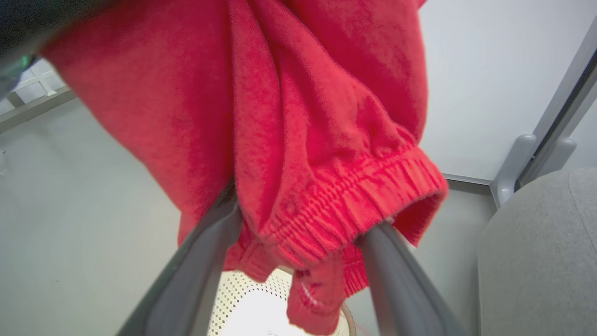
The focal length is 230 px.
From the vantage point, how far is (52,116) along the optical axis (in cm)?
143.5

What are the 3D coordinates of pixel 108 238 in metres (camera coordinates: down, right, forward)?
(0.239, -0.622, 0.732)

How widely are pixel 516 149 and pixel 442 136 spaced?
0.170 metres

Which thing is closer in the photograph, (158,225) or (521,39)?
(521,39)

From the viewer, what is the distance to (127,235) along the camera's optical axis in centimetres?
73.2

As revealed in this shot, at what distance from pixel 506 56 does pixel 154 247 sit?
1012 mm

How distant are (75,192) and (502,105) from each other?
4.907 ft

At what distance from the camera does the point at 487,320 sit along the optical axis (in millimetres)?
334

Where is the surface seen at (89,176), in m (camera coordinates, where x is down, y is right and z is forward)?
(0.049, -0.945, 1.009)

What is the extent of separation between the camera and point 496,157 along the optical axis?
577 millimetres

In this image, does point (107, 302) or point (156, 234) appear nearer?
point (107, 302)

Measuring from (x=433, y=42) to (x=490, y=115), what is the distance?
22.4 centimetres

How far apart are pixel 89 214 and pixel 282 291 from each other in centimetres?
81.9

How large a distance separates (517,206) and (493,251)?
0.086 m

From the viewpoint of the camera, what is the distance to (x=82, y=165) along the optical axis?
109.0cm

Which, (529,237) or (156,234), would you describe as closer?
(529,237)

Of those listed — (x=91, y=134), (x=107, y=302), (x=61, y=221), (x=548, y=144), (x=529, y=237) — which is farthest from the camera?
(x=91, y=134)

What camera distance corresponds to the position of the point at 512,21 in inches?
15.80

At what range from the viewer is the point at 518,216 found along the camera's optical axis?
34.3 centimetres

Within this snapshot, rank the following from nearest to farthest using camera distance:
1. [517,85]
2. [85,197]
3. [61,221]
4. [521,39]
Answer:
[521,39], [517,85], [61,221], [85,197]

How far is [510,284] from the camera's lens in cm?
30.5

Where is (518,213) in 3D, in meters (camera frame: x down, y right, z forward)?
(0.076, 0.352, 0.346)

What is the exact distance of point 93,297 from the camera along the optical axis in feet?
1.921
